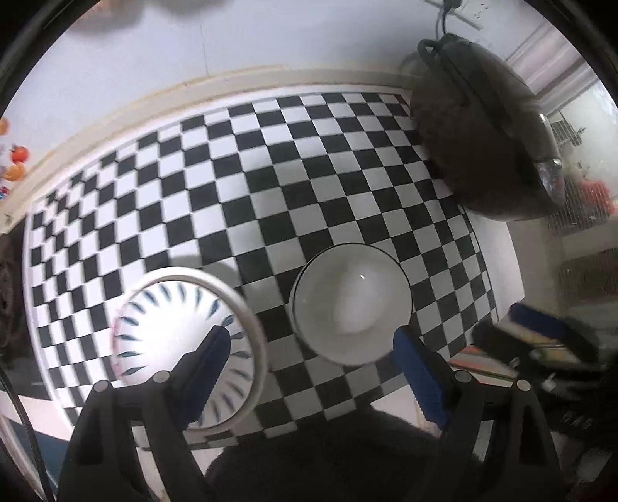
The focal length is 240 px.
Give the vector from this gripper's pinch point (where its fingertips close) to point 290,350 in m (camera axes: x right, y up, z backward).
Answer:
(-0.025, -0.074, -0.146)

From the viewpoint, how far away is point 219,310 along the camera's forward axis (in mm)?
243

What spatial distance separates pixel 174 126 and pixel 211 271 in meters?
0.271

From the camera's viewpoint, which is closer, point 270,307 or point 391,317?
point 391,317

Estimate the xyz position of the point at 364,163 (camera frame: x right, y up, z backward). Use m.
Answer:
(0.081, 0.151, -0.331)

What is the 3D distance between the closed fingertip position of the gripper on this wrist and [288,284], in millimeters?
161

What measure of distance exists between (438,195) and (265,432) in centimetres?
44.7

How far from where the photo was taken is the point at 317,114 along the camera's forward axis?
1.109 ft

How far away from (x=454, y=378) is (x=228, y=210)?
302 mm

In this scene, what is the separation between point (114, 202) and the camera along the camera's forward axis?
275mm

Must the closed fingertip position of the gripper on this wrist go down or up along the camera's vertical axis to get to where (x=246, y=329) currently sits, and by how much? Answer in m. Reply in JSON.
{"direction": "down", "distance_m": 0.037}

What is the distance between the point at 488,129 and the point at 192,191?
0.406 metres

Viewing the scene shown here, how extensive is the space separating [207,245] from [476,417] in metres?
0.310

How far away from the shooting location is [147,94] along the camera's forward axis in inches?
10.05

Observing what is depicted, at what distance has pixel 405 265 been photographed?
0.312 metres

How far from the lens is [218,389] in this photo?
234 mm

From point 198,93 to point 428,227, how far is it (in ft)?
1.483

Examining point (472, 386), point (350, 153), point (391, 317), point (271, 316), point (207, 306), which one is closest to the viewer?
point (472, 386)

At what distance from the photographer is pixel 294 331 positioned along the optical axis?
280 mm

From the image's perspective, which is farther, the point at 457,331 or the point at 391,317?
the point at 457,331

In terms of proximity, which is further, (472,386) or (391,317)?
(391,317)

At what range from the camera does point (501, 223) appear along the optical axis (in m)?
0.354

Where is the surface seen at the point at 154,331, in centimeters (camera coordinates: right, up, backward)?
(-19.7, -8.7, -24.0)

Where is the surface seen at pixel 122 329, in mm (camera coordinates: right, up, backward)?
(-236, -84, -216)

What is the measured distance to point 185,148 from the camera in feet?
0.992

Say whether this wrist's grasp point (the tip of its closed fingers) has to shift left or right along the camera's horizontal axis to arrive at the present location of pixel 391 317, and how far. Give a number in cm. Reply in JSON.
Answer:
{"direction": "right", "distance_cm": 7.5}

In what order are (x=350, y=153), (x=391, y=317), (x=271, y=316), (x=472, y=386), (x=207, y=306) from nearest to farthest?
(x=472, y=386) → (x=391, y=317) → (x=207, y=306) → (x=271, y=316) → (x=350, y=153)
